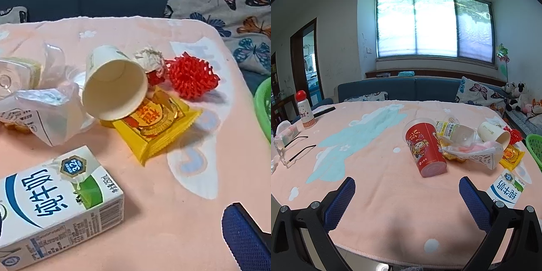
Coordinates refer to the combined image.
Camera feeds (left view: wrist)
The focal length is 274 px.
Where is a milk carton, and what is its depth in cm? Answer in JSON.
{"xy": [52, 201], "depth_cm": 19.4}
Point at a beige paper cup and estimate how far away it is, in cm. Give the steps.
Position in the image: (113, 87)
Opposite edges: (85, 79), (147, 90)
Size in the image = √((147 − 85)² + (90 − 79)²) = 63 px
True size ≈ 7.0 cm
Depth = focal length × true size / size in the image = 274 × 7.0 / 63 = 30.4 cm
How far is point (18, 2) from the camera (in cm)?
137.3
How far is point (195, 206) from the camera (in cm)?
23.3
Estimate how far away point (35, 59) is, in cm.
49.6
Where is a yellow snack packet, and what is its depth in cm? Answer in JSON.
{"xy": [153, 120], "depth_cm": 29.1}
